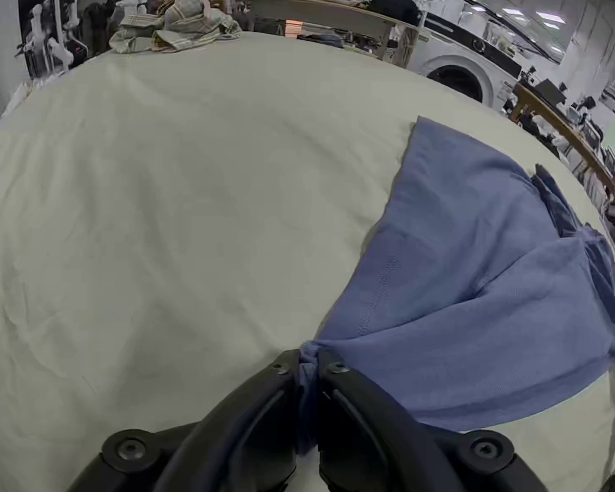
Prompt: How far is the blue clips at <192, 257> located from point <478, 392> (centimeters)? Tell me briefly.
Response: I can't see the blue clips here.

Prompt: Point <487, 140>: less than 80 cm from camera? Answer yes or no.
Response: yes

Prompt: Any shirt in view? Answer yes or no.
Response: yes

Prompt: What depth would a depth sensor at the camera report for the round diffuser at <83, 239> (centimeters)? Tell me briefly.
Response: I can't spot any round diffuser.

Prompt: Kindly provide the distance between point <464, 364> and point <223, 302>. [centimeters] Tell me briefly.
Response: The 3D distance between point <464, 364> and point <223, 302> comes to 14.7 cm.

